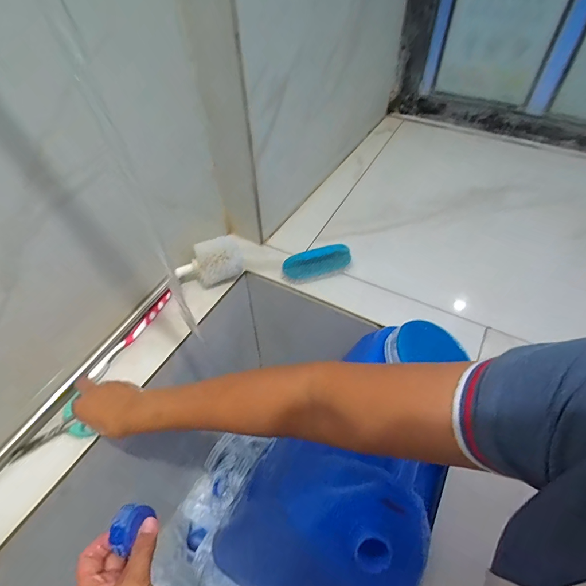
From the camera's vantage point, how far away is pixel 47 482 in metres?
0.446

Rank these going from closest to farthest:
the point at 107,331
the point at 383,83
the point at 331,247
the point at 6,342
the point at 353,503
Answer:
the point at 353,503 → the point at 6,342 → the point at 107,331 → the point at 331,247 → the point at 383,83

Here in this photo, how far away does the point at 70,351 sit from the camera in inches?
19.20

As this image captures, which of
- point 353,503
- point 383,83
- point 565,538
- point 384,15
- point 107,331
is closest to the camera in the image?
point 565,538

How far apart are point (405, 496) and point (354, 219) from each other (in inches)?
20.86

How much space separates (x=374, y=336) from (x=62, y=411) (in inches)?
17.61

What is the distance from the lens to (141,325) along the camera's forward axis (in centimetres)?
58.2

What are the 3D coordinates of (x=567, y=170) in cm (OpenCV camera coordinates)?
(70.0, -31.1, 93.8)

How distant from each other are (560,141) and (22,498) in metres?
1.254

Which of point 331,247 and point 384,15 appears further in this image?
point 384,15

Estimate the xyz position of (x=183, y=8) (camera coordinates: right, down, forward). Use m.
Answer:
(-0.132, -0.342, 0.444)

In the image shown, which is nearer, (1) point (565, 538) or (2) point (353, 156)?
(1) point (565, 538)

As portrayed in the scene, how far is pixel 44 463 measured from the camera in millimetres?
461

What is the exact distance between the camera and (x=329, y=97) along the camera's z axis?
0.894 metres

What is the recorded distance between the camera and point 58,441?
1.566 feet

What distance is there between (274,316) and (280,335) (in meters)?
0.067

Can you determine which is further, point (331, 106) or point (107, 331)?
point (331, 106)

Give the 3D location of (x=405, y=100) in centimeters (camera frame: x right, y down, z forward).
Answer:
(30.0, -51.3, 98.3)

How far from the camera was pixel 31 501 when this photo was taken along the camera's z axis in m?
0.433

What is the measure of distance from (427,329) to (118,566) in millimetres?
430

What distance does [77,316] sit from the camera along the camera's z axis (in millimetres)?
480

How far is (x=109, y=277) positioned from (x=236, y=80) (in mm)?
313

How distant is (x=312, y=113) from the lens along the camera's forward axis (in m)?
0.965
